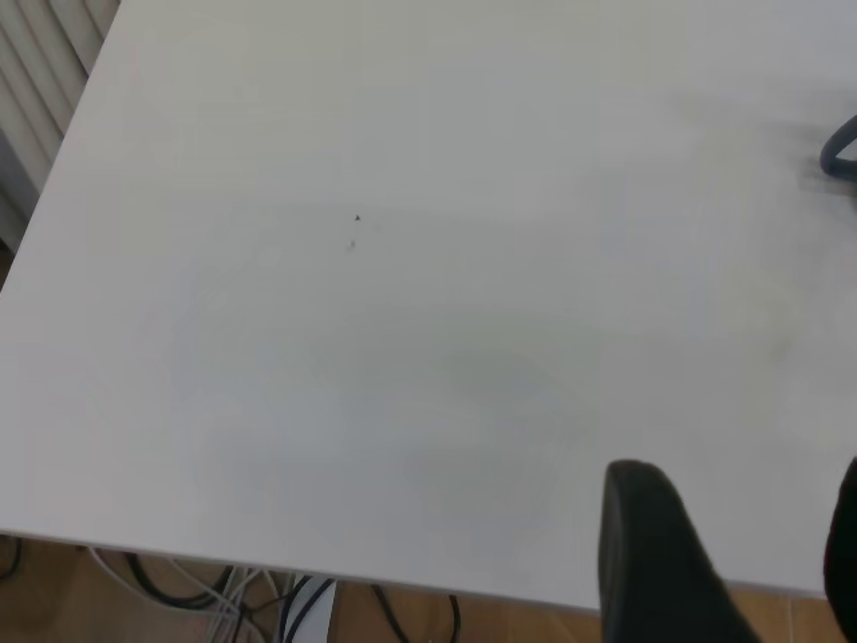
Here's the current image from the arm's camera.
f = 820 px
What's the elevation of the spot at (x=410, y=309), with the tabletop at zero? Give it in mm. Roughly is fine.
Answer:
0 millimetres
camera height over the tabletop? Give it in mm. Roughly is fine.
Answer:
462 millimetres
